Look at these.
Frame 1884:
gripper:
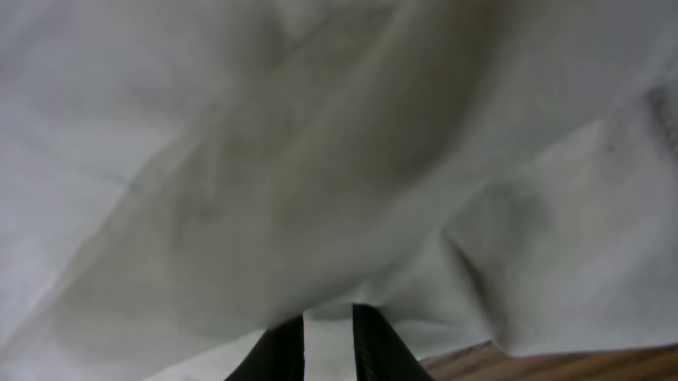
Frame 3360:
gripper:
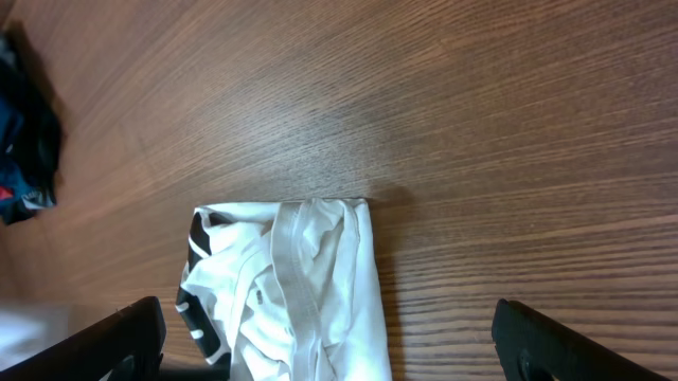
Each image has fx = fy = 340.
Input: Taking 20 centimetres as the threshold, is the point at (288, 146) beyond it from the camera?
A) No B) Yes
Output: B
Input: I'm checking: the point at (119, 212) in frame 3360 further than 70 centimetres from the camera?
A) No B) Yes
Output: A
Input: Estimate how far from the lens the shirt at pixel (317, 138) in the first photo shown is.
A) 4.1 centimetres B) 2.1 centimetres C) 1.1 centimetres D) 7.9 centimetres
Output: D
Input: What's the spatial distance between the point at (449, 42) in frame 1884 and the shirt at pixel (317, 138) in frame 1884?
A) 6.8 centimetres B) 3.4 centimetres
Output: B
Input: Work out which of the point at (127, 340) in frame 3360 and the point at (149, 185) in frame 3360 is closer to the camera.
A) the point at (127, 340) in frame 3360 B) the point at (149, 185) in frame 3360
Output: A
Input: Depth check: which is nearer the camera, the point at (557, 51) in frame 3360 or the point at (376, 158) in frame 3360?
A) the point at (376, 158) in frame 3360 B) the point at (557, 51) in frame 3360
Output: B
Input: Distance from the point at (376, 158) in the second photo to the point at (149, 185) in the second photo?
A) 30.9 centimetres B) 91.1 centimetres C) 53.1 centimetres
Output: A
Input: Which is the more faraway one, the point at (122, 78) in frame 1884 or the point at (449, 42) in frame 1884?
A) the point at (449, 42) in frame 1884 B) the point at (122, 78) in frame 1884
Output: B
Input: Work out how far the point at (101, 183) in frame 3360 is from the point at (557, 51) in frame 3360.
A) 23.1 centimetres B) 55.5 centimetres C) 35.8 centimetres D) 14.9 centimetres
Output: B
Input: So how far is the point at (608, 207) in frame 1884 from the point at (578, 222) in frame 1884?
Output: 0.6 centimetres
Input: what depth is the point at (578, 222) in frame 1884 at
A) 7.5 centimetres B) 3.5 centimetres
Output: A
